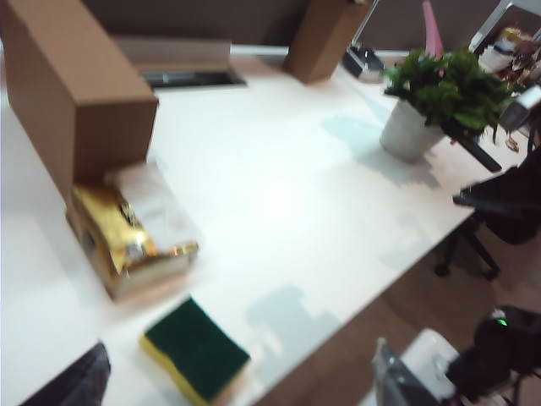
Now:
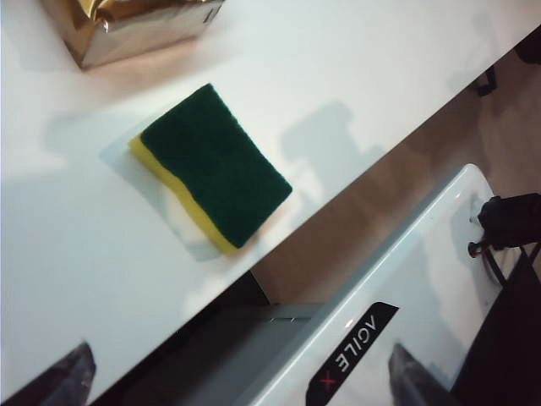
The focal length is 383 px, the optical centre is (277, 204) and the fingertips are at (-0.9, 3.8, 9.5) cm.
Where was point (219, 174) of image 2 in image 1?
[196, 351]
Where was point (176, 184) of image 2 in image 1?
[167, 363]
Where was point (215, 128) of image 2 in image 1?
[195, 323]
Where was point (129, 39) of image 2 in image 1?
[142, 280]
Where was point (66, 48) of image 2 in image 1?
[106, 293]
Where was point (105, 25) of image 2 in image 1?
[127, 276]
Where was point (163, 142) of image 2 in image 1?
[158, 335]
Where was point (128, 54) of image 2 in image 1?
[142, 289]
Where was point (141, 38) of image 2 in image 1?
[149, 279]
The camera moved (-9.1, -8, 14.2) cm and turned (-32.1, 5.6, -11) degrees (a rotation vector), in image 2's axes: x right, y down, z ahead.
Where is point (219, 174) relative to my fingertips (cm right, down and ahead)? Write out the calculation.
Same point in image 1: (196, 351)
Lens distortion: small
Corrected for the turn = (196, 351) rotated by (32.1, -5.6, 11) degrees = (154, 109)
Parallax in x = 154 − 219 = -65 px
Pixels from centre = 154 − 277 = -123 px
Depth = (focal length × move right − pixels from centre × move ahead) ÷ parallax = (383 × (-9.1) − (-123) × 14.2) ÷ (-65) = (-3485.3 − (-1746.6)) ÷ (-65) = -1738.7 ÷ (-65) = 26.7 cm
Right of the camera = (x − centre x) × depth ÷ focal length = (219 − 277) × 26.7 ÷ 383 = -4.0 cm
Down from the camera = (y − centre y) × depth ÷ focal length = (174 − 204) × 26.7 ÷ 383 = -2.1 cm
Offset = (right, down, depth) − fingertips = (-4.0, -2.1, 26.7) − (-0.9, 3.8, 9.5) = (-3.1, -5.9, 17.2) cm
Is that point where the fingertips would close? no
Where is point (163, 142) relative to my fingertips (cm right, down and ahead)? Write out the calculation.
Same point in image 1: (158, 335)
Lens distortion: small
Corrected for the turn = (158, 335) rotated by (32.1, -5.6, 11) degrees = (114, 86)
Parallax in y = 86 − 142 = -56 px
Pixels from centre = 86 − 204 = -118 px
Depth = (focal length × move down − pixels from centre × move ahead) ÷ parallax = (383 × (-8) − (-118) × 14.2) ÷ (-56) = (-3064 − (-1675.6)) ÷ (-56) = -1388.4 ÷ (-56) = 24.8 cm
Right of the camera = (x − centre x) × depth ÷ focal length = (163 − 277) × 24.8 ÷ 383 = -7.4 cm
Down from the camera = (y − centre y) × depth ÷ focal length = (142 − 204) × 24.8 ÷ 383 = -4.0 cm
Offset = (right, down, depth) − fingertips = (-7.4, -4.0, 24.8) − (-0.9, 3.8, 9.5) = (-6.5, -7.8, 15.3) cm
Is that point where the fingertips would close? no
